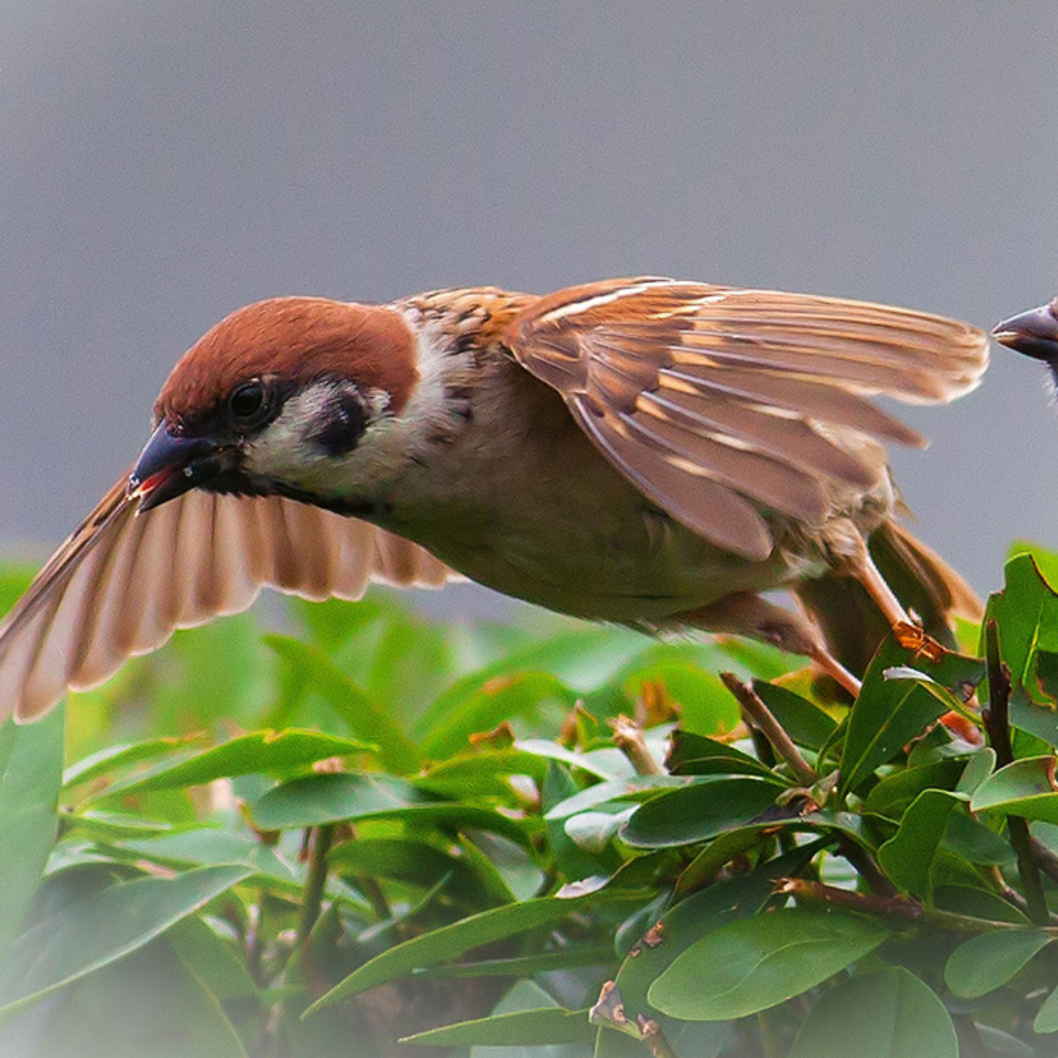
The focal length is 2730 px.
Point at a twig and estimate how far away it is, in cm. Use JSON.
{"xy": [1002, 763], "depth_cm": 33.3}
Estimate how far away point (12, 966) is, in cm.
37.6
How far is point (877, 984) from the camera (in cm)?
33.9
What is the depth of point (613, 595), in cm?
46.7
